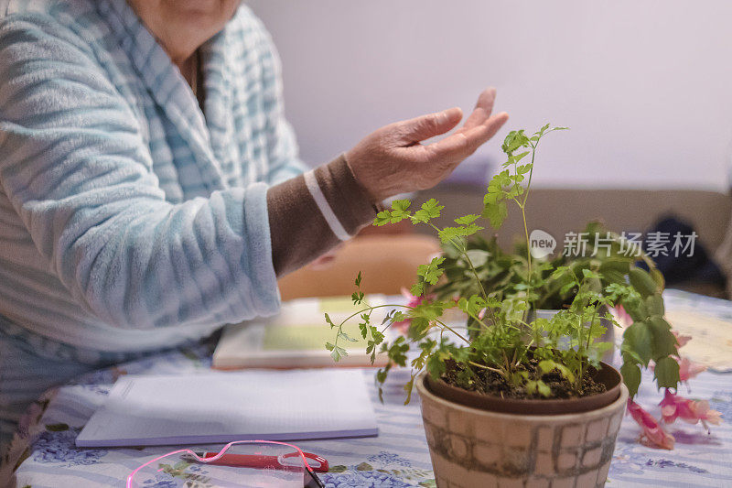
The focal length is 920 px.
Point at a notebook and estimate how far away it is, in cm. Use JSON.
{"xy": [232, 407], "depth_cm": 87.4}
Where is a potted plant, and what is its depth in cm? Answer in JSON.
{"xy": [515, 352], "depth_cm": 68.7}
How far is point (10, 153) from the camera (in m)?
0.897
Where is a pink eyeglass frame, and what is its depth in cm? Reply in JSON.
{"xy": [226, 448], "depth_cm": 78.8}
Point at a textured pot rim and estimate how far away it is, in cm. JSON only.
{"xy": [513, 417], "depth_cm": 61.4}
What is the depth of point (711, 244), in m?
0.997
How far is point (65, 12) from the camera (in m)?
0.946
